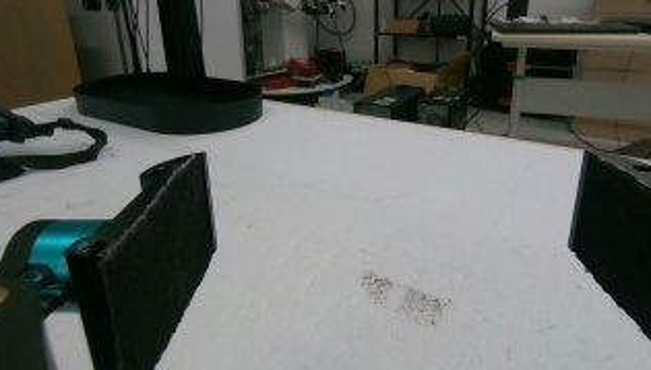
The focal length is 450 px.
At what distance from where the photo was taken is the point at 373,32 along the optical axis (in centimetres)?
341.2

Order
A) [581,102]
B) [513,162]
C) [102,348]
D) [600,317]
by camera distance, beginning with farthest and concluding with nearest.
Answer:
1. [581,102]
2. [513,162]
3. [600,317]
4. [102,348]

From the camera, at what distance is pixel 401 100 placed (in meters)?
1.77

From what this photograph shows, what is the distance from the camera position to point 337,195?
365 millimetres

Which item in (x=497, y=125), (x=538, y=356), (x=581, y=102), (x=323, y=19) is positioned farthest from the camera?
(x=323, y=19)

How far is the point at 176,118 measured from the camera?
1.678 feet

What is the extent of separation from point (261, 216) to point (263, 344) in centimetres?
13.0

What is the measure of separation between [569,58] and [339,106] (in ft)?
4.49

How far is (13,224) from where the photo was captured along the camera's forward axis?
0.34 meters

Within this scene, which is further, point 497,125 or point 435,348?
point 497,125

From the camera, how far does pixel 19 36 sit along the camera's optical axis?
5.492ft

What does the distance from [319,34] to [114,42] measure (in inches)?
72.24

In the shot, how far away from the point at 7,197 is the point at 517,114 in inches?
68.29

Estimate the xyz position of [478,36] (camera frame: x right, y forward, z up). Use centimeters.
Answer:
(105.2, 298.4, 102.3)

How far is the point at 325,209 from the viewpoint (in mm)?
344

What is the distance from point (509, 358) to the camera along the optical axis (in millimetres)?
207

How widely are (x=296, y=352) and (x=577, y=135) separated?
2566 millimetres

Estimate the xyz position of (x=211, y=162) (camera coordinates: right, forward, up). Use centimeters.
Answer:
(-11.0, 44.0, 2.3)

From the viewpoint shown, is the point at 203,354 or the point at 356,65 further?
the point at 356,65

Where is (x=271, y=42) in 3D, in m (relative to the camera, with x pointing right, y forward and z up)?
(-0.375, 3.114, 1.003)

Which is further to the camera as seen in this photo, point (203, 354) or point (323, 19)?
point (323, 19)

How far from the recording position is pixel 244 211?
0.35 meters

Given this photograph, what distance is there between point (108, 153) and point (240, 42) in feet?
7.02
